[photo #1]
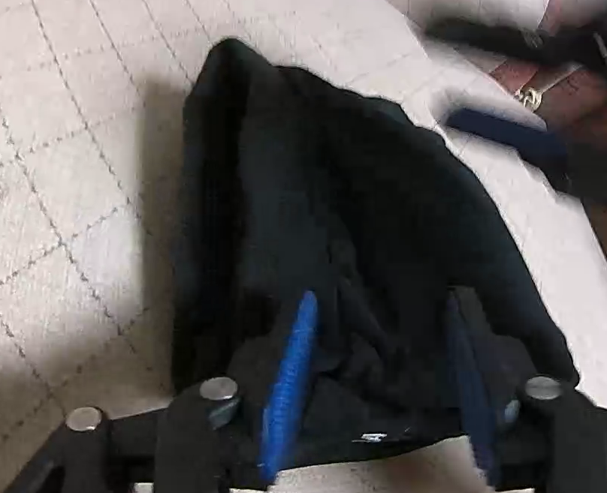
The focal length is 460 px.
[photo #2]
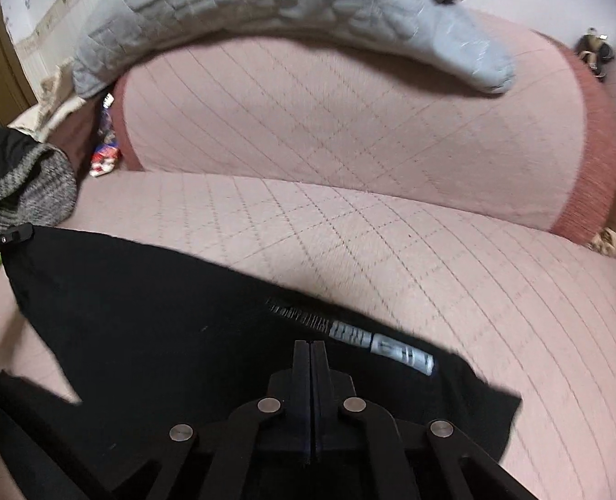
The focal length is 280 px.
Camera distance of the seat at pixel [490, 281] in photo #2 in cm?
19.9 cm
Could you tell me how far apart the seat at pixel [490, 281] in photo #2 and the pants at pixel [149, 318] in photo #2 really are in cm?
27.7 cm
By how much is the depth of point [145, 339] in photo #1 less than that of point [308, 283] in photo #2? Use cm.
6.9 cm
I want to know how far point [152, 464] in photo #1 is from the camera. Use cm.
7.6 cm
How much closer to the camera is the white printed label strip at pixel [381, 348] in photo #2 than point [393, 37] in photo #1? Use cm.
27.1 cm
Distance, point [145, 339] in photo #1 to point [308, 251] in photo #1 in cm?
6.4 cm
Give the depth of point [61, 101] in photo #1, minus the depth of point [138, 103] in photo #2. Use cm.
-16.4 cm
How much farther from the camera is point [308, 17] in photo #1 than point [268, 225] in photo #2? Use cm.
6.7 cm
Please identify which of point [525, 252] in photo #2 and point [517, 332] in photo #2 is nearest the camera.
Point [517, 332] in photo #2
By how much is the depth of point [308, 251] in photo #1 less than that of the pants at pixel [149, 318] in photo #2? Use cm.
3.0 cm
